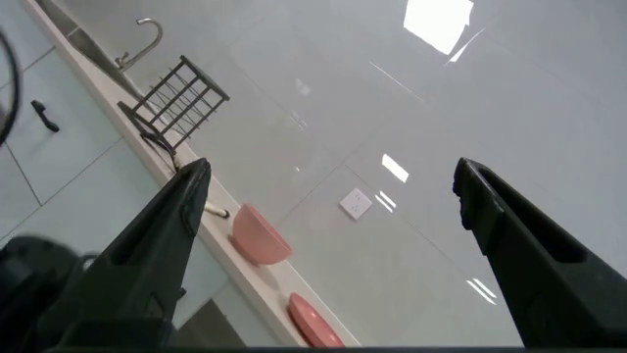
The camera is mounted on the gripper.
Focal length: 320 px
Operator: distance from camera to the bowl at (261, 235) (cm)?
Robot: 59.9
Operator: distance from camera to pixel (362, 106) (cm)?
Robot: 126.2
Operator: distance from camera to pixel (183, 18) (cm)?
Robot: 163.8
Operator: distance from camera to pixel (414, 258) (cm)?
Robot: 104.4
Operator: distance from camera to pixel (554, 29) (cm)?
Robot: 121.0
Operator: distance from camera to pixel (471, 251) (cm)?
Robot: 101.7
